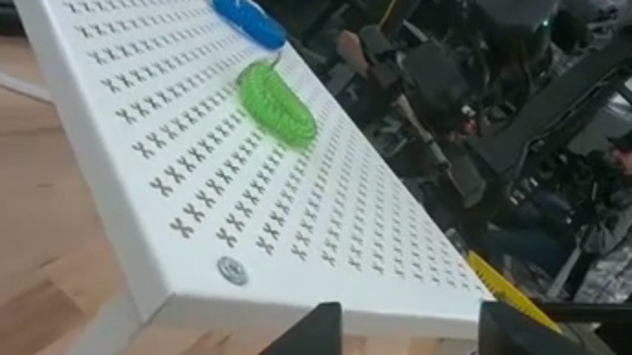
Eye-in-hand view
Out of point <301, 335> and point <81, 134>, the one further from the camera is point <81, 134>.
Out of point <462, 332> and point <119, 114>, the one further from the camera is point <462, 332>.
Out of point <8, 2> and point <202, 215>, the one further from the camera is point <8, 2>.
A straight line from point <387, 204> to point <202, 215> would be 15.4 centimetres long.
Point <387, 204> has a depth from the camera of 30.9 centimetres.
